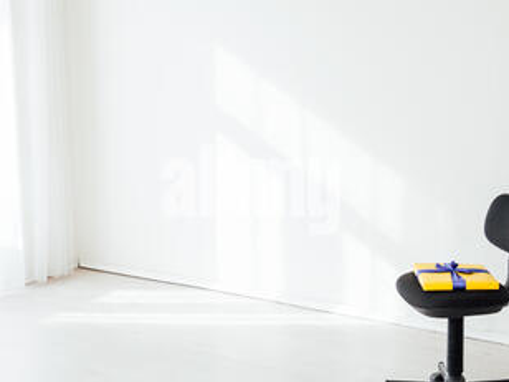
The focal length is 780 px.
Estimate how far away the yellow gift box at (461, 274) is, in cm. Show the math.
Opposite edges: (415, 277), (493, 275)
Actual size ≈ 27.7 cm
Size in pixels = √((493 - 415)² + (277 - 275)²) = 78 px
Depth = focal length × actual size / size in pixels = 780 × 27.7 / 78 = 277.0 cm
